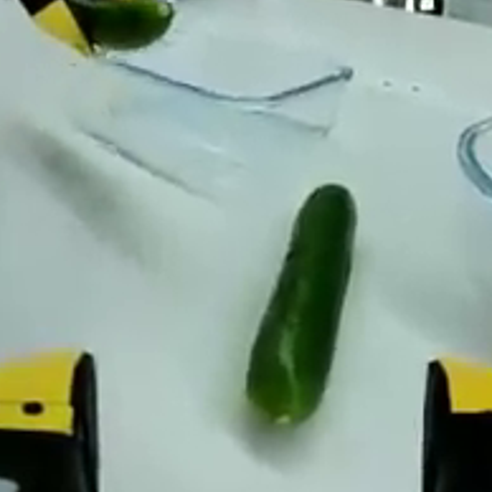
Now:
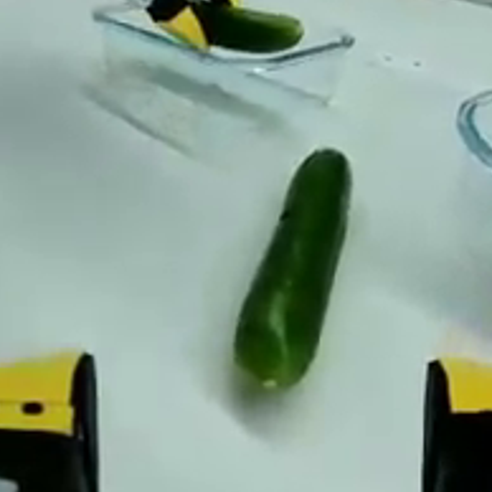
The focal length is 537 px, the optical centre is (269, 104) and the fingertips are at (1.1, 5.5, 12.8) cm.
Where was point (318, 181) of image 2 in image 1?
[323, 218]
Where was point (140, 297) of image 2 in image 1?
[152, 336]
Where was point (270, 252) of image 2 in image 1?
[277, 290]
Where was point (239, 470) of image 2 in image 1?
out of view
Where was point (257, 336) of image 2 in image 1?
[268, 372]
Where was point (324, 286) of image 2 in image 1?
[332, 321]
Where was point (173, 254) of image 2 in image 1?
[183, 293]
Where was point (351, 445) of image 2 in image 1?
[358, 472]
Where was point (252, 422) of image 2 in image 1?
[265, 454]
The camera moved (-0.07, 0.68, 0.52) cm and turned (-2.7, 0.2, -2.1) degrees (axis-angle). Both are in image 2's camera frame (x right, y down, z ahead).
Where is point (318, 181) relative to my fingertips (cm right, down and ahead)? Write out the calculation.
Match in image 1: (323, 218)
Lens distortion: too large to triangulate
Depth ≈ 26.0 cm
Right of the camera = (x − centre x) × depth ÷ focal length = (318 − 269) × 26.0 ÷ 537 = 2.4 cm
Down from the camera = (y − centre y) × depth ÷ focal length = (181 − 104) × 26.0 ÷ 537 = 3.7 cm
From the fingertips = (right, down, depth) − fingertips = (2.4, 3.7, 26.0) − (1.1, 5.5, 12.8) = (1.3, -1.8, 13.2) cm
Would closing now pinch that exact spot? no
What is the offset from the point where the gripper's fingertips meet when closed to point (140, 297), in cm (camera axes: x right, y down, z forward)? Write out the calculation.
Match in image 1: (152, 336)
Lens distortion: too large to triangulate
Depth ≈ 21.1 cm
Right of the camera ≈ -5.4 cm
Down from the camera ≈ 8.2 cm
From the fingertips = (right, down, depth) − fingertips = (-5.4, 8.2, 21.1) − (1.1, 5.5, 12.8) = (-6.5, 2.7, 8.3) cm
Would closing now pinch that exact spot? no
